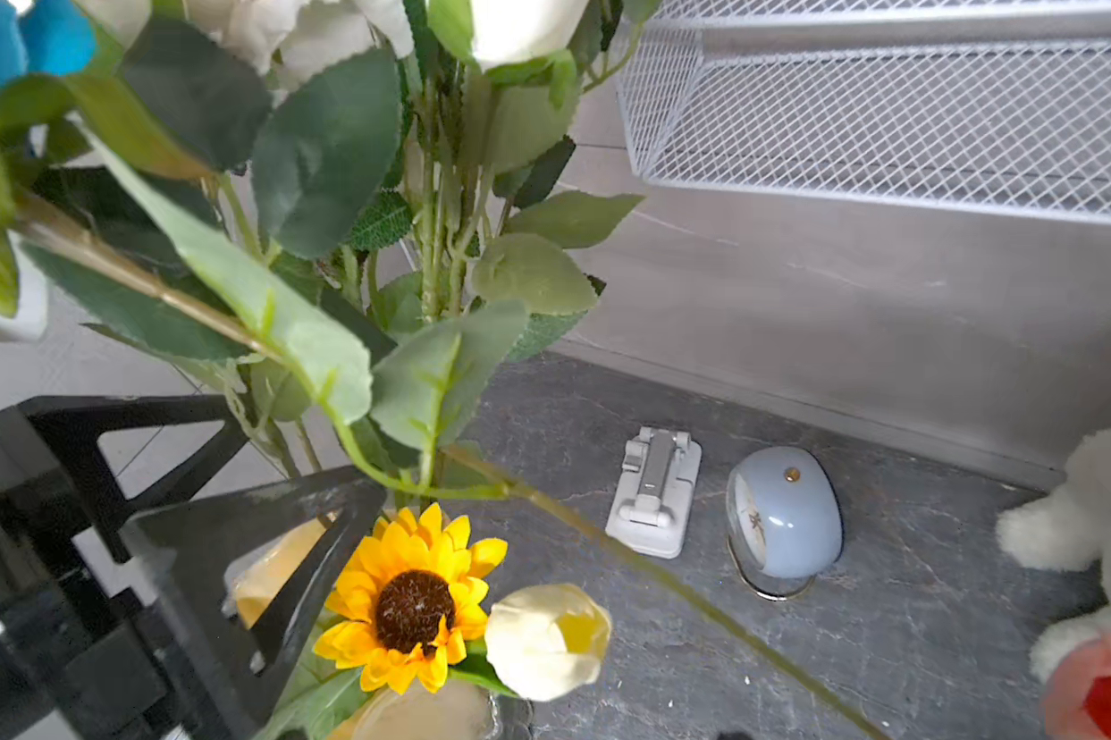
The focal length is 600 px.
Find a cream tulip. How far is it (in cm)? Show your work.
Pixel: (549, 626)
Endpoints: (485, 643), (609, 643)
Size in the image = 609 - 485 = 124 px
Real size ≈ 4.0 cm
Distance from the camera = focal length × real size / size in the image = 600 × 4.0 / 124 = 19.4 cm
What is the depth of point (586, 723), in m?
0.45
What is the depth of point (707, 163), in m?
0.33
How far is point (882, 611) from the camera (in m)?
0.44
